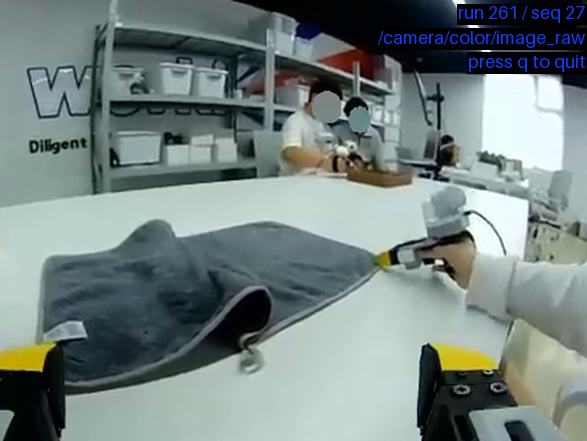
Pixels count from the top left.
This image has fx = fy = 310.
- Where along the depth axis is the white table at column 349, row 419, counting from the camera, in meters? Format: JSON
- {"answer_m": 0.22}
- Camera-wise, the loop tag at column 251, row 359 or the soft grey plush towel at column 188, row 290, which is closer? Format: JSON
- {"answer": "loop tag"}
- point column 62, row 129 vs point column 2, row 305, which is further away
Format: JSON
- {"answer": "point column 62, row 129"}
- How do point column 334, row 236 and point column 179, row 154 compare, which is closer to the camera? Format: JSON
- {"answer": "point column 334, row 236"}
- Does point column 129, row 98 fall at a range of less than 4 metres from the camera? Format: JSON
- {"answer": true}
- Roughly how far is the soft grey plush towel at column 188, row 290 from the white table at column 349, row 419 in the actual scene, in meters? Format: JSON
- {"answer_m": 0.24}
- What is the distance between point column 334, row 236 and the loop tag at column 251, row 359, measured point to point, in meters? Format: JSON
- {"answer_m": 0.44}
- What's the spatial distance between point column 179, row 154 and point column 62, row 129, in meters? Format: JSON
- {"answer_m": 1.10}
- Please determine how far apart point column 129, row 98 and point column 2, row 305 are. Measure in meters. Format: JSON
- {"answer_m": 2.00}
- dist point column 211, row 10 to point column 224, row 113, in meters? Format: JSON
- {"answer_m": 1.21}
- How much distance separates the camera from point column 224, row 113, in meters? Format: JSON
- {"answer_m": 3.20}
